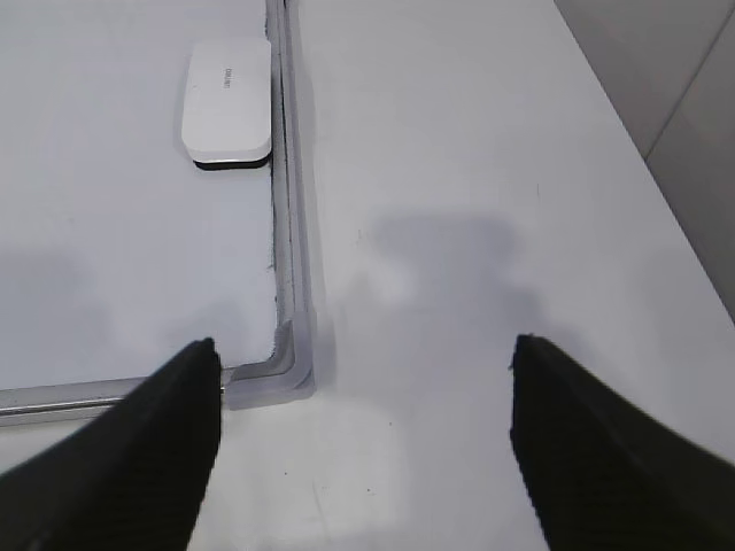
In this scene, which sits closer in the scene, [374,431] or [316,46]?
[374,431]

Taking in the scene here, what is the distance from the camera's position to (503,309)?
35.8 cm

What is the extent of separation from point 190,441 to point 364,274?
267 mm

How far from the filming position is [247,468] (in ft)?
0.960

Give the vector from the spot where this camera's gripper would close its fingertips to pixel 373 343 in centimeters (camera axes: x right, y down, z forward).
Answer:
(0.3, 2.8, 21.7)

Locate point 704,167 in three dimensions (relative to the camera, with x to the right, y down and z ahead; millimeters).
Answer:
(293, -77, 498)

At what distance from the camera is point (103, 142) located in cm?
42.0

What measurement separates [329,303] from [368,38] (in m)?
0.288

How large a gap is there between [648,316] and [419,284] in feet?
0.478

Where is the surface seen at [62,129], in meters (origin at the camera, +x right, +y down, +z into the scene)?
(-0.231, -0.094, 0.427)

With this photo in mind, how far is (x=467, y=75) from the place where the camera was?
499mm

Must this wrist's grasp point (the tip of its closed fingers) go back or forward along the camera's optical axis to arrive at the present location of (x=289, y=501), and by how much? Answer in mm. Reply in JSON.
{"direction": "forward", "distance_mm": 163}

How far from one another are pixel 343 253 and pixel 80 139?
21.9cm

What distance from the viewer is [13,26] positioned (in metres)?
0.502

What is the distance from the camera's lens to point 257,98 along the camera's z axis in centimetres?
41.5

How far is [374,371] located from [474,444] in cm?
6.8

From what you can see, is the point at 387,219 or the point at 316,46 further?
the point at 316,46

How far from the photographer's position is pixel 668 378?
13.20 inches

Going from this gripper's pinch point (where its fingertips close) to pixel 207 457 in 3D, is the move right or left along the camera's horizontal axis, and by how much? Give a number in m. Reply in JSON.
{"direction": "left", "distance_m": 0.031}

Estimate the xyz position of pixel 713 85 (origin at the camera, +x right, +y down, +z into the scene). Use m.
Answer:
(0.286, -0.141, 0.473)

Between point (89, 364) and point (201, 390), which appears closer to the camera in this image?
point (201, 390)

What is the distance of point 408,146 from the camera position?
1.447 ft

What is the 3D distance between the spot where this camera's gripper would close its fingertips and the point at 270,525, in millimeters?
195

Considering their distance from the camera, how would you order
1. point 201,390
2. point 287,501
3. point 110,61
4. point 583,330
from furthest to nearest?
1. point 110,61
2. point 583,330
3. point 287,501
4. point 201,390

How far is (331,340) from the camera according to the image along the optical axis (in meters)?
0.338

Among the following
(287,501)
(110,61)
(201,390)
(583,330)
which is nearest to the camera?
(201,390)

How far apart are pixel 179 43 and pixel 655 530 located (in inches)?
20.69
